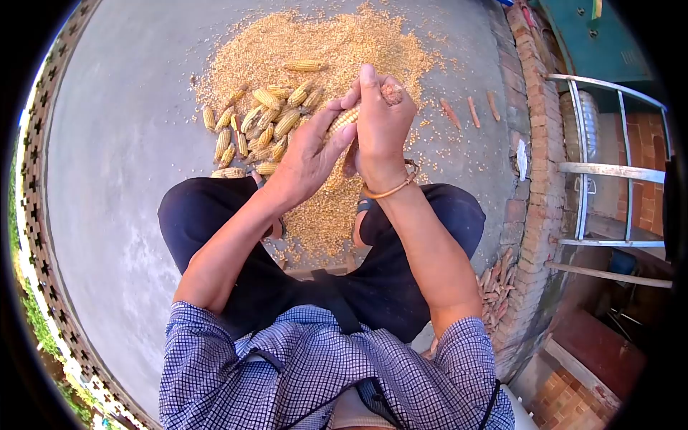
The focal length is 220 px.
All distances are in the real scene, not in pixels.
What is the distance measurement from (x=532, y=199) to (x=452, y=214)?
0.926 meters

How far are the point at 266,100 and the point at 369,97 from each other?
50.6cm

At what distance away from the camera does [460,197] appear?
0.990 feet

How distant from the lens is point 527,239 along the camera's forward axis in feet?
2.712

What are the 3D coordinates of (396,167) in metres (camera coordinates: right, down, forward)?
(0.053, -0.046, 0.219)

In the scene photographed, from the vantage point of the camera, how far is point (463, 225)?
284 millimetres

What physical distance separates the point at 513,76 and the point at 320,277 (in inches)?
48.81

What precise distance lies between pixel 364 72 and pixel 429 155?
62.7 centimetres

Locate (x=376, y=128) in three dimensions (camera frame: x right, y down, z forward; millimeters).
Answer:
(30, -80, 199)

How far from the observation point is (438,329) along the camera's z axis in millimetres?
276

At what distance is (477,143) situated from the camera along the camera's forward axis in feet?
2.469

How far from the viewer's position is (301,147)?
0.718ft

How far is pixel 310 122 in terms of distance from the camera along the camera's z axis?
22.0 cm

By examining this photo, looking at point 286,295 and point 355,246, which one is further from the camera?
point 355,246

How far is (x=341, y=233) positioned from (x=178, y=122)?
0.779 m

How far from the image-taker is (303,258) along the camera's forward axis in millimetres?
772

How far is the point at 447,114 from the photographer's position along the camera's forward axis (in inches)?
28.35

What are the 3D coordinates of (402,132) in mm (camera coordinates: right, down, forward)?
(59, -83, 211)

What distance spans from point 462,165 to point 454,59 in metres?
0.462

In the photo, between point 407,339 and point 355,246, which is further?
point 355,246
